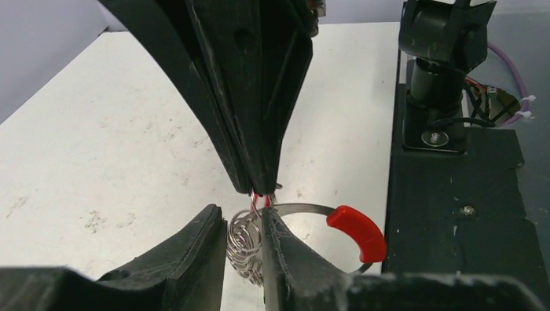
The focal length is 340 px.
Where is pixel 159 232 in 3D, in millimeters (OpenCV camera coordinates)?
(-139, 93, 395)

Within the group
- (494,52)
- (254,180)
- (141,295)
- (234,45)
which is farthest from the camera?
(494,52)

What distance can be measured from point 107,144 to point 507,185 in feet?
1.789

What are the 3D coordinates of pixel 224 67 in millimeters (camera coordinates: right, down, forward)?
(-19, -33, 130)

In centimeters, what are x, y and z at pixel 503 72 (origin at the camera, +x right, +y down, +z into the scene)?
(33.3, -12.0, 52.1)

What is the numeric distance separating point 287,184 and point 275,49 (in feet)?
0.918

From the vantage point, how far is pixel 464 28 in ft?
1.207

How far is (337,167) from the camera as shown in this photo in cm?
43.2

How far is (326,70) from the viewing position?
1.926 ft

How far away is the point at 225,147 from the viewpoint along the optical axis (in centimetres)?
15.4

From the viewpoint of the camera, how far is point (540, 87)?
48.4 centimetres

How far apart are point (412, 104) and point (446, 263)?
0.744ft

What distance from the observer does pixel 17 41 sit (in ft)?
2.240

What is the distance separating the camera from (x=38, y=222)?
431 millimetres

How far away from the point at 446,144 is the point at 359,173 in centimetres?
11.1

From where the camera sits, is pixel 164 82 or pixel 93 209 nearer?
pixel 93 209

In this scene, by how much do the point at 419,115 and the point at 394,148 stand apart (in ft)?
0.207

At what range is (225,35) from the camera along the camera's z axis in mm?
120

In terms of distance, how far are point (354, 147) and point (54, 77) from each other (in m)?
0.665

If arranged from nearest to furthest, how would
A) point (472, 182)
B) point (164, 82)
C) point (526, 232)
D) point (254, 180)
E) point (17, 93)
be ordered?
point (254, 180)
point (526, 232)
point (472, 182)
point (164, 82)
point (17, 93)

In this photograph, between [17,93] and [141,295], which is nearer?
[141,295]

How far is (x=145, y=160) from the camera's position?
490 mm

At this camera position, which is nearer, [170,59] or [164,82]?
[170,59]
